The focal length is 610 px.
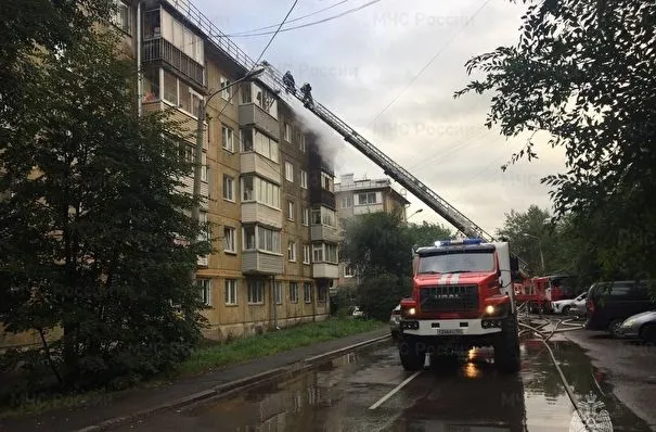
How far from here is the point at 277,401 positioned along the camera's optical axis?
34.8ft

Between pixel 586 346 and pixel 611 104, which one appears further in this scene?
pixel 586 346

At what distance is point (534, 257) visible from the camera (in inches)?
3036

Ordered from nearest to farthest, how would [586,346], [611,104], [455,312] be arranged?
[611,104]
[455,312]
[586,346]

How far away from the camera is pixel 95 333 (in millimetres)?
11094

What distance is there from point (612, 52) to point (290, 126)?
115 ft

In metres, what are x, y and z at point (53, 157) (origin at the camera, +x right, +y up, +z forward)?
(-5.20, 1.10, 11.57)

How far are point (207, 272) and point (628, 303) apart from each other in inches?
672

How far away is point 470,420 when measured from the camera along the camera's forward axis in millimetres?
8242

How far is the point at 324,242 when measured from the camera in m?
42.3

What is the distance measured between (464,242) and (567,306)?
26.8m

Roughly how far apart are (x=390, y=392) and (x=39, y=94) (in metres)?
8.20

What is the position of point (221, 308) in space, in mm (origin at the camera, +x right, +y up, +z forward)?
(-4973, -4338, 28578)

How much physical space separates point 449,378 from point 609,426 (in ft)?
16.2

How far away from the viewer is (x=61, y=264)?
38.3 feet

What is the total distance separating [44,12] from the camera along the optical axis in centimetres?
768

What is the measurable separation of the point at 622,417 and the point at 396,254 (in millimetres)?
34580

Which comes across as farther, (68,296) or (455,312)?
(455,312)

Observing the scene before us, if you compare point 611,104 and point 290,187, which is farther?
point 290,187

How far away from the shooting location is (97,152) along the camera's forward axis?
11.8 m

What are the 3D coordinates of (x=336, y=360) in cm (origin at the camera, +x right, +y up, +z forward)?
(25, -414, 1745)

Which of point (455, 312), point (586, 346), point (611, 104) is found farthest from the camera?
point (586, 346)

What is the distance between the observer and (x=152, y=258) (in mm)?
11844
